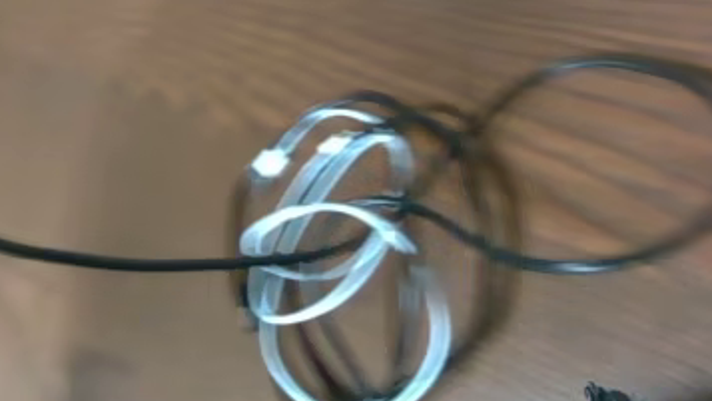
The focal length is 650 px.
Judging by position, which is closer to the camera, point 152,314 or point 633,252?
point 633,252

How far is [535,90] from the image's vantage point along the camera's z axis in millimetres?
300

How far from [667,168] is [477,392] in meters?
0.118

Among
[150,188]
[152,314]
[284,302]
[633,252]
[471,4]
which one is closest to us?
[633,252]

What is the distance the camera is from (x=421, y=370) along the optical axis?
29.5 cm

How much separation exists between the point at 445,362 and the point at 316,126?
0.163 m

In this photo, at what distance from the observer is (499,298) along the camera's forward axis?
0.923 feet

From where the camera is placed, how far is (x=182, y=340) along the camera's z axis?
1.346 feet

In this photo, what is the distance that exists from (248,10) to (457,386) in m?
0.306

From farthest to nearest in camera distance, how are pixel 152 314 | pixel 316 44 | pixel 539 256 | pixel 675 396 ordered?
1. pixel 152 314
2. pixel 316 44
3. pixel 539 256
4. pixel 675 396

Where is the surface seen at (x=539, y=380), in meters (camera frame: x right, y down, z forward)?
(0.074, 0.073, 0.261)

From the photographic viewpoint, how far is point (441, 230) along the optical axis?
309 millimetres

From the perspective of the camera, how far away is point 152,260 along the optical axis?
454 mm

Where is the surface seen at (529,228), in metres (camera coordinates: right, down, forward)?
(0.074, 0.012, 0.282)

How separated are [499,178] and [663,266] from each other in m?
0.080

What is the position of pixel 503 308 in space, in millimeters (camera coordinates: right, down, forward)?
(63, 46, 279)

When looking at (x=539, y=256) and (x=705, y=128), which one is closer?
(x=705, y=128)

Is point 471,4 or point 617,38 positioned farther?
point 471,4

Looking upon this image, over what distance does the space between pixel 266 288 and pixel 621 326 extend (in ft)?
0.640

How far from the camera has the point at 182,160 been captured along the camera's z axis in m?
0.464

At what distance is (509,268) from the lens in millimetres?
283

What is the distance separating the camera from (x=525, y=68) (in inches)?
12.04

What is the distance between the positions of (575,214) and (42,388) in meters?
0.444
